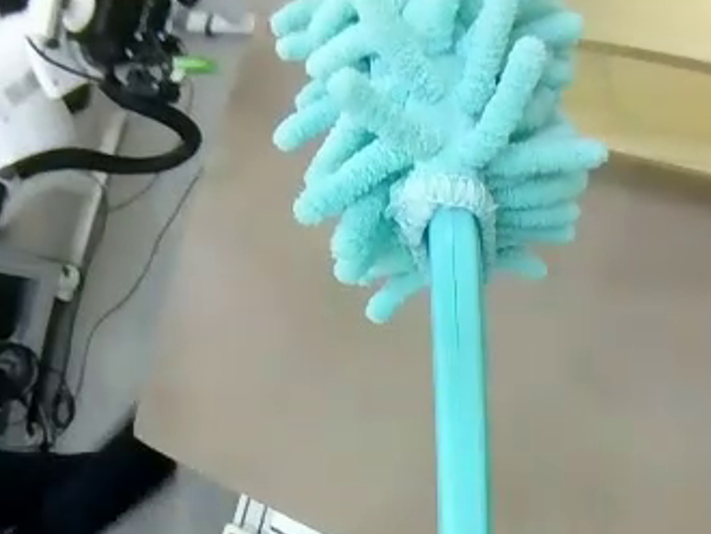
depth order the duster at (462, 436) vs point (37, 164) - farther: point (37, 164)
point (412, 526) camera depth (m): 0.718
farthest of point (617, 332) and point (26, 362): point (26, 362)
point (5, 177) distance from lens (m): 0.715
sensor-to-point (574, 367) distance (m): 0.667
